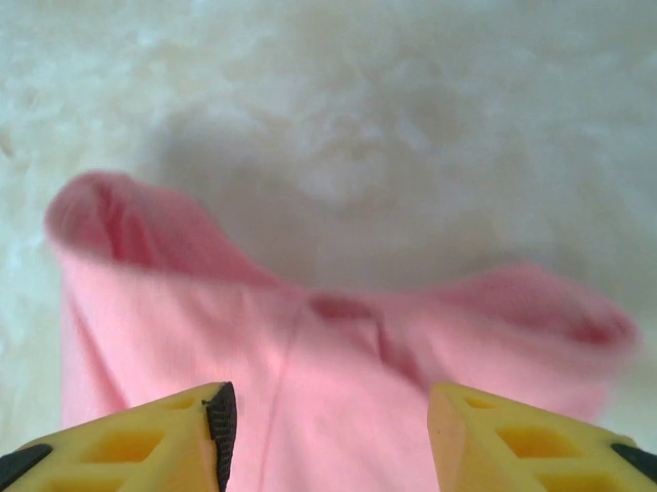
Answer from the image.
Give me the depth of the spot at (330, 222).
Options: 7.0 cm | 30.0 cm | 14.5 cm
14.5 cm
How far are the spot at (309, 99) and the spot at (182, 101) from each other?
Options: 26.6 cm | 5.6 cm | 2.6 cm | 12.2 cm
5.6 cm
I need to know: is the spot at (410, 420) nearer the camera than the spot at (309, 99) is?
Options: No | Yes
Yes
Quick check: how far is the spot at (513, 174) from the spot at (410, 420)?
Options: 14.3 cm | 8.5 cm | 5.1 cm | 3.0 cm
8.5 cm
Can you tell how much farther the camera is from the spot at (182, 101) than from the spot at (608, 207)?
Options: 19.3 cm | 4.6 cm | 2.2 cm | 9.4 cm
4.6 cm
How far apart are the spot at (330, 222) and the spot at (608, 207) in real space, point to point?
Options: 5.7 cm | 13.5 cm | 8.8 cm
8.8 cm
